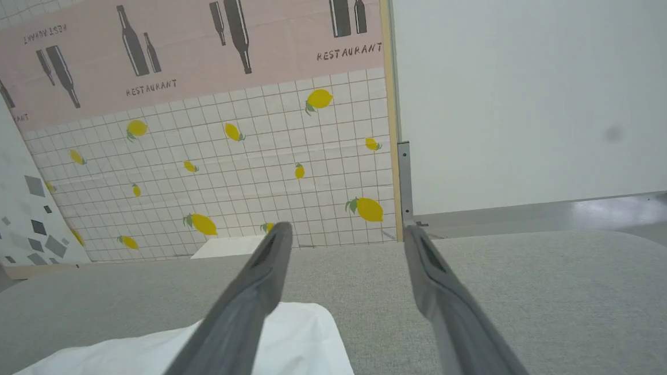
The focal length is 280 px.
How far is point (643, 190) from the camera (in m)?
0.97
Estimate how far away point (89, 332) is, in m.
0.32
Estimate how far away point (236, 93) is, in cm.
81.6
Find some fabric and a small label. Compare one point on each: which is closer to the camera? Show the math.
Fabric: at (589, 294), depth ~ 27.0 cm
Small label: at (336, 53), depth ~ 75.2 cm
Compare the depths: 27.0 < 75.2
Answer: fabric
